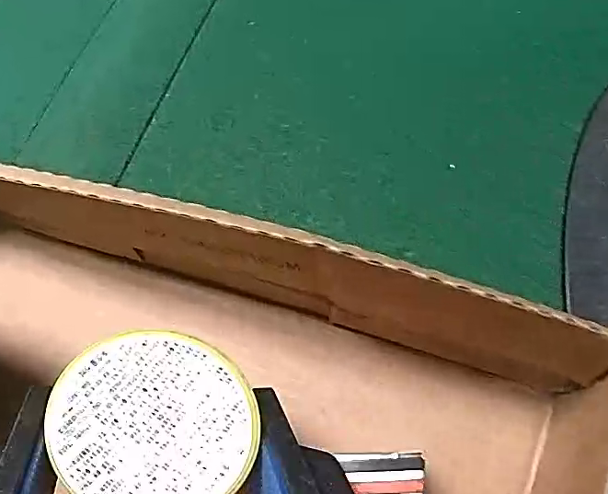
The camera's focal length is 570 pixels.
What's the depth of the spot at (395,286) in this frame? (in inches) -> 4.8 in
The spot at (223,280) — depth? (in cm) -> 15.2 cm
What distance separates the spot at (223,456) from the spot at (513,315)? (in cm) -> 6.6 cm
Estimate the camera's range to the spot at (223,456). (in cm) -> 9.7 cm
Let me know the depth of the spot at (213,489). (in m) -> 0.093 m
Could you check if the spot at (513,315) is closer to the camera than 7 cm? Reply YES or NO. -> NO
